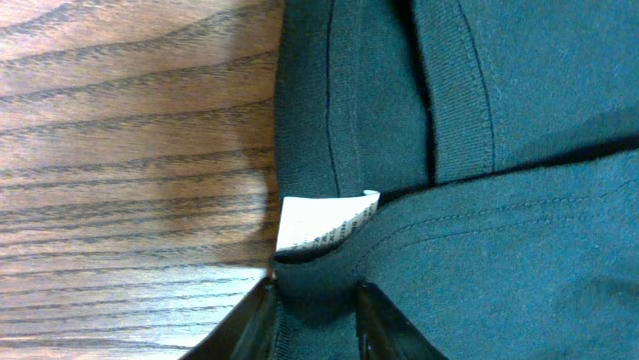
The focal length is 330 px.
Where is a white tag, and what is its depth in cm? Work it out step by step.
Location: (318, 221)
Endpoints: (279, 224), (371, 216)
Size in pixels = sqrt((371 - 279)^2 + (224 - 216)^2) = 92 px
Real size: about 2.7 cm
Distance = focal length * real size / size in pixels = 330 * 2.7 / 92 = 9.7 cm
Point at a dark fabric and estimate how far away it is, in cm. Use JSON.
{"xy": [497, 253], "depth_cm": 10.8}
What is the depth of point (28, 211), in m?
0.091
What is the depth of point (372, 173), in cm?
9.5
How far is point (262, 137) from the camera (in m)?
0.097
